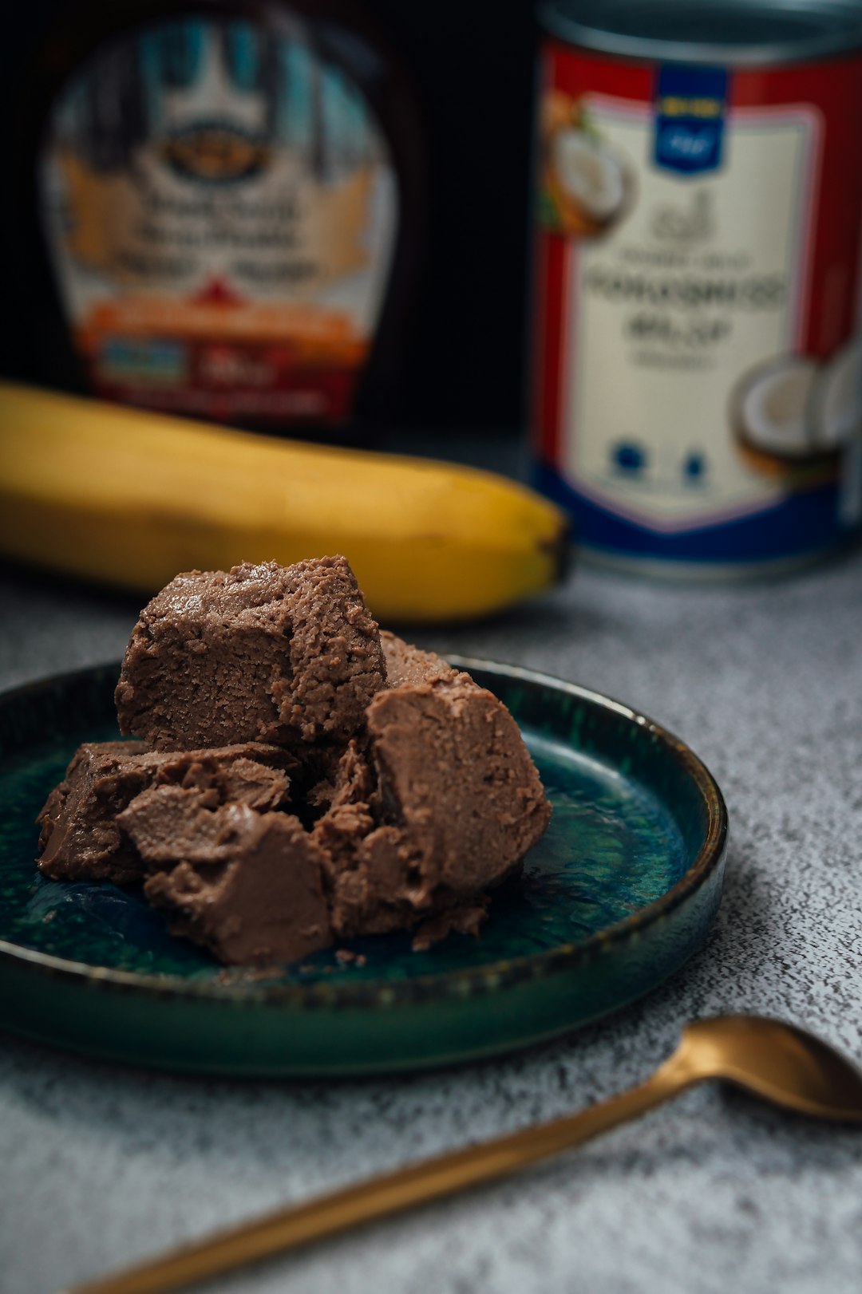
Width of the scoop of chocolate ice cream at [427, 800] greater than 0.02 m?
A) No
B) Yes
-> B)
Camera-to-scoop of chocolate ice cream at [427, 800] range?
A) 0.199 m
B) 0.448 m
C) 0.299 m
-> B)
